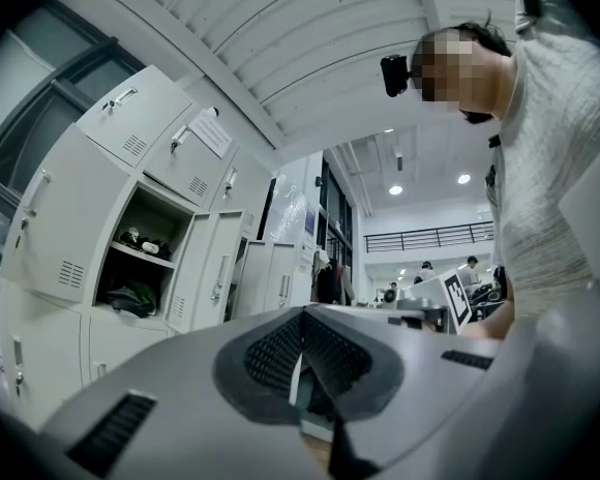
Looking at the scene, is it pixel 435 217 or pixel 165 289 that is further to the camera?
pixel 435 217

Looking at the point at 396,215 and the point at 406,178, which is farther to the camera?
the point at 396,215

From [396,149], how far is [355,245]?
296.7cm

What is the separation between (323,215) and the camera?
3091 millimetres

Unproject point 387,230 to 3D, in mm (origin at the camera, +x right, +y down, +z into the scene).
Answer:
(2948, -314, 4863)

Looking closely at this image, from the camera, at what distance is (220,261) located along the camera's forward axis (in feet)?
1.36

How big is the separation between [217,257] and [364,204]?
5452 mm

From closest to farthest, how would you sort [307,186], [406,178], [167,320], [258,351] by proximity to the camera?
[258,351] → [167,320] → [307,186] → [406,178]

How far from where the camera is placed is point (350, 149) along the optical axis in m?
3.36

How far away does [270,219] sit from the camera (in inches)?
35.08

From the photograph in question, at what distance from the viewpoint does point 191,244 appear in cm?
47.2

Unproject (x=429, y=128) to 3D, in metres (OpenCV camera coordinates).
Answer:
(2.907, -2.446, 2.399)

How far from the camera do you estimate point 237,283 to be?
2.266ft

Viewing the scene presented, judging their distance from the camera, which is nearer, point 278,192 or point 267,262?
point 267,262

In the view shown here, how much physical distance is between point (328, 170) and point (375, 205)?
8.579ft

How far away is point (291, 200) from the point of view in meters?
1.10

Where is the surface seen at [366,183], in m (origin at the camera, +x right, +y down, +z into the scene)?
(2.055, -1.723, 4.407)

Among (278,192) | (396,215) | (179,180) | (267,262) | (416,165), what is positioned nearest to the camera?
(179,180)

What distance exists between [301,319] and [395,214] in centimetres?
591.4

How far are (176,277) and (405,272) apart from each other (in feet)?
19.57

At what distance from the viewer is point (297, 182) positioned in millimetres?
1983

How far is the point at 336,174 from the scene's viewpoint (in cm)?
394.1

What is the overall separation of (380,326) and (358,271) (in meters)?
4.82
